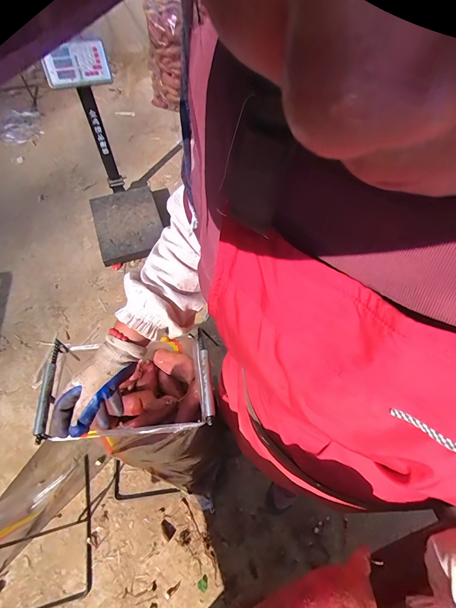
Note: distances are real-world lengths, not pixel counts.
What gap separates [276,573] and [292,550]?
81mm

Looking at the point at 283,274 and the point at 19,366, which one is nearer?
the point at 283,274

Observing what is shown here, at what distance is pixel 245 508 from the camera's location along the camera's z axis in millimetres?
1072

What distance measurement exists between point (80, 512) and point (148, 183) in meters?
1.62

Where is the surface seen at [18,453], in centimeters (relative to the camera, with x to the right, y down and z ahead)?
(-77.1, 55.2, 116.5)

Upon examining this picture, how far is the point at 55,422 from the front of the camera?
17.51 inches

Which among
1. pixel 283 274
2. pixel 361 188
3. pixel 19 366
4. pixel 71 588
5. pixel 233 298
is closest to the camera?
pixel 361 188

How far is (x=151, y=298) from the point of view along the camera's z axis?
1.356ft

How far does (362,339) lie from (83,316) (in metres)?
1.45

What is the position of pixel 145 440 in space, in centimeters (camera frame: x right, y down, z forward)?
(-17.1, 28.4, 65.9)

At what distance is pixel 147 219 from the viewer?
1605 millimetres

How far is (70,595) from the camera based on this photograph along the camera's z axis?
97.2 centimetres

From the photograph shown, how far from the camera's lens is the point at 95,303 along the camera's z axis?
1472mm

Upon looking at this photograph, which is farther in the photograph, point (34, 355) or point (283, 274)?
point (34, 355)

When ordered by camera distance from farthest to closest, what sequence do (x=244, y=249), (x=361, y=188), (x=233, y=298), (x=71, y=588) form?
(x=71, y=588)
(x=233, y=298)
(x=244, y=249)
(x=361, y=188)

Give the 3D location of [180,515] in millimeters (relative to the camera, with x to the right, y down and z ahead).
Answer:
(-162, 717, 1074)

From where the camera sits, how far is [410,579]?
569mm

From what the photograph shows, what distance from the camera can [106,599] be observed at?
0.96m

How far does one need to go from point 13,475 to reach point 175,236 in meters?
1.22

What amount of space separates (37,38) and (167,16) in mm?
2325

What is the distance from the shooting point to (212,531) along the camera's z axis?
1.03 m

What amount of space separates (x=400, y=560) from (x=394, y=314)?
71.6 cm

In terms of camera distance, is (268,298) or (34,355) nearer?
(268,298)
